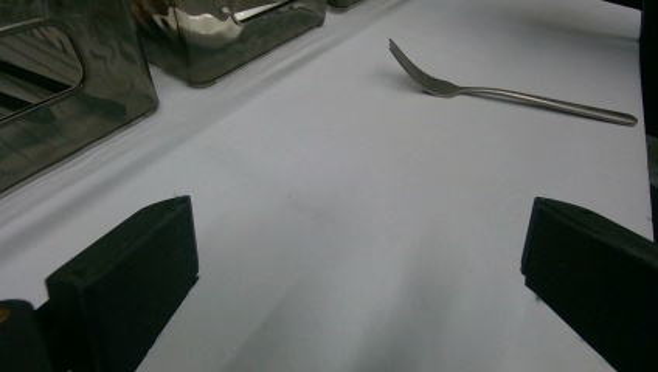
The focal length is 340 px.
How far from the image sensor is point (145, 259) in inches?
2.60

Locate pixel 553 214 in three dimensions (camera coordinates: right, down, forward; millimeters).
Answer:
(52, 7, 77)

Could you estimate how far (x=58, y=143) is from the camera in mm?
157

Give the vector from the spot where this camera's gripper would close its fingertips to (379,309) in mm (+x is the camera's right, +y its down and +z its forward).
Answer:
(10, 41, 20)

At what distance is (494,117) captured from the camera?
0.760 ft

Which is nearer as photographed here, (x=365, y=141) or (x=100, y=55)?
(x=100, y=55)

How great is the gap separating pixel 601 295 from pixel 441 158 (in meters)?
0.14

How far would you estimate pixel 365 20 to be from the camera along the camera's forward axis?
0.31 metres

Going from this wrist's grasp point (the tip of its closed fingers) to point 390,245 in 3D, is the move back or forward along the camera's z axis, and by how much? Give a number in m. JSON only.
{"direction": "forward", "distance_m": 0.040}

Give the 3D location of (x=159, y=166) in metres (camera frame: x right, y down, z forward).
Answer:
(-0.086, -0.010, 0.170)

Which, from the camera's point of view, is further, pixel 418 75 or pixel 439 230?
pixel 418 75

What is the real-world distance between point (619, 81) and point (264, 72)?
30.0 cm

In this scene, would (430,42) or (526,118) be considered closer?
(526,118)

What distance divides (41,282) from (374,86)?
21.2 centimetres

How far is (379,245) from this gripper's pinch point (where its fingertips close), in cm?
4.6

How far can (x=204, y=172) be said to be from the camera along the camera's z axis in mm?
171

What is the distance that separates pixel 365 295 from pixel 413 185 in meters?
0.07

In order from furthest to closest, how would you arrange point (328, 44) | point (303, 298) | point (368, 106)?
point (328, 44), point (368, 106), point (303, 298)

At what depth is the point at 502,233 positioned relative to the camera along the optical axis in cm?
16.5

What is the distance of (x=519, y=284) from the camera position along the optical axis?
0.484 feet

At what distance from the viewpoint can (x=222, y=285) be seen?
13.3cm

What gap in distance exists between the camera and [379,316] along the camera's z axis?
0.431 feet

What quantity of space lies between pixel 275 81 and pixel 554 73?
0.24 m

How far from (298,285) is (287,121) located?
10.6 cm

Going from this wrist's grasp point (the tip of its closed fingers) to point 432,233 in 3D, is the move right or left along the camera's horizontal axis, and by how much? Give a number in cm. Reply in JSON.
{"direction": "right", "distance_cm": 4.0}

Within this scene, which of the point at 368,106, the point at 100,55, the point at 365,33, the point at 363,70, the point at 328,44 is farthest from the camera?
the point at 365,33

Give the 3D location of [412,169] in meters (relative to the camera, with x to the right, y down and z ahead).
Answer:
(0.046, -0.009, 0.188)
